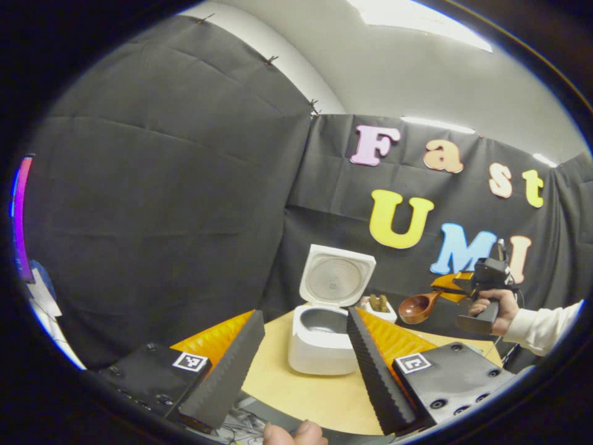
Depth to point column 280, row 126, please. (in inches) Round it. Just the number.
45

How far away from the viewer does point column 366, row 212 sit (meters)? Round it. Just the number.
1.12

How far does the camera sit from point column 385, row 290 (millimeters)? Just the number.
1006

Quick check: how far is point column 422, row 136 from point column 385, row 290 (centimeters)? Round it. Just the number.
117

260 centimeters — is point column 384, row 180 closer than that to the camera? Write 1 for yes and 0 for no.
1

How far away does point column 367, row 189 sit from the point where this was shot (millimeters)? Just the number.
1141

